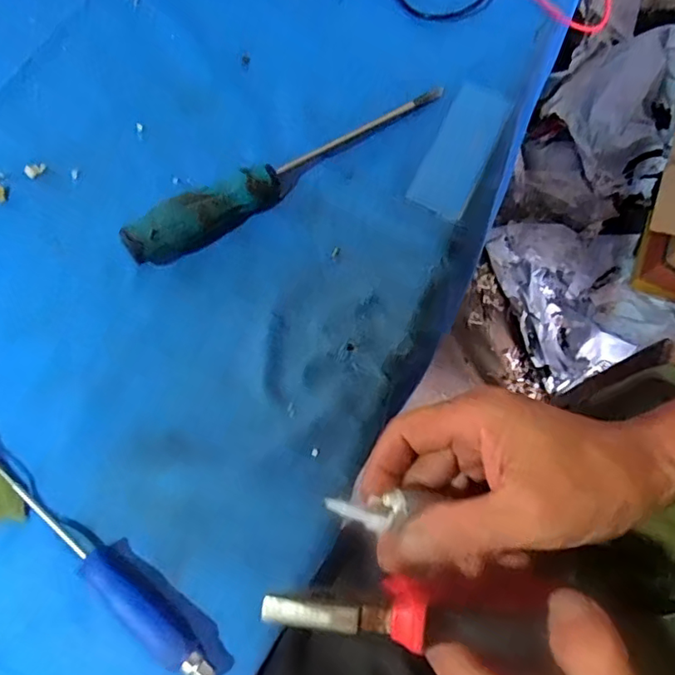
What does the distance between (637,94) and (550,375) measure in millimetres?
530

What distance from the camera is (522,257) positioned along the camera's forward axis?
103.5 cm

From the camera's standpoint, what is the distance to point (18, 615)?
29.8 cm

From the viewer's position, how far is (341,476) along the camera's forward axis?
1.037 ft

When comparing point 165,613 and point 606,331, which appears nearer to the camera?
point 165,613

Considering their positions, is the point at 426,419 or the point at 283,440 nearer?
the point at 426,419

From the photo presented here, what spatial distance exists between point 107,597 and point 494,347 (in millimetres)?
848

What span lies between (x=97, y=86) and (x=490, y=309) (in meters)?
0.803

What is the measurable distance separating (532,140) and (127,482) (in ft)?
3.146

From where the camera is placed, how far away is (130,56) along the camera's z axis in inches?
16.38

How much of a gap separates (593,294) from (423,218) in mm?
776

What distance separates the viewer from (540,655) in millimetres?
236

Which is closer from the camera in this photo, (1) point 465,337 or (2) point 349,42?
(2) point 349,42

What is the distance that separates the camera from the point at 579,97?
930 millimetres

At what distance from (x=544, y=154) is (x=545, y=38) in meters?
0.643

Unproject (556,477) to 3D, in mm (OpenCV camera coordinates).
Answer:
(96, 62, 237)

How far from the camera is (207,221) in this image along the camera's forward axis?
1.136 feet

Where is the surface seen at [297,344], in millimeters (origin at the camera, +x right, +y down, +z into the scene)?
(-26, 4, 342)

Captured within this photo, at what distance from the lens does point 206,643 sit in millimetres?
288

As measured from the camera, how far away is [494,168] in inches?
15.78

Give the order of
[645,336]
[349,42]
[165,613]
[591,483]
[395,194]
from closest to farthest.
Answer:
[591,483], [165,613], [395,194], [349,42], [645,336]

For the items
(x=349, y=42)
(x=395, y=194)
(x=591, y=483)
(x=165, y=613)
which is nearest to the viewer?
(x=591, y=483)

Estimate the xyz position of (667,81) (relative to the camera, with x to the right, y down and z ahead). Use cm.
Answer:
(57.7, -44.7, 94.3)
